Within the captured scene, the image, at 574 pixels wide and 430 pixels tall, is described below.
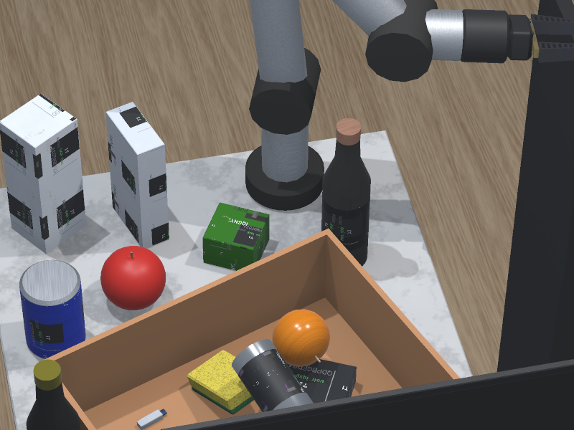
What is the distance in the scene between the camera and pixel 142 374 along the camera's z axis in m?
2.751

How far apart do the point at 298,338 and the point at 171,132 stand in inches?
66.04

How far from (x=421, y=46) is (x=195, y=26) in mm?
1894

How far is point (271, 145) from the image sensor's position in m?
2.915

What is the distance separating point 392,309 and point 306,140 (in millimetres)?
327

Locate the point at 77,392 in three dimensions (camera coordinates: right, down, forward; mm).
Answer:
(-250, 211, 2701)

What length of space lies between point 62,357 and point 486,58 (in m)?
0.616

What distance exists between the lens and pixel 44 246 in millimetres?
2904

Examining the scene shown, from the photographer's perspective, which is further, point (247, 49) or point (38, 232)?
point (247, 49)

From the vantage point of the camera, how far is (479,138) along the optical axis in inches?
170.17

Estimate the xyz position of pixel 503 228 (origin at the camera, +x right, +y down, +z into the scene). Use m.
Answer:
(0.397, 0.026, 4.161)

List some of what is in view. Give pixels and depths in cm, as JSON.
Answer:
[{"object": "bottle", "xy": [347, 192], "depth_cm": 279.1}]

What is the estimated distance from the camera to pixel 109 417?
272.8 cm

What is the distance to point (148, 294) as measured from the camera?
2.808 meters

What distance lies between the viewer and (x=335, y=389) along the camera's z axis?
2.722 metres

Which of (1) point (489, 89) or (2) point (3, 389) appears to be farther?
(1) point (489, 89)

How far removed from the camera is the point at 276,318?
283.2 centimetres
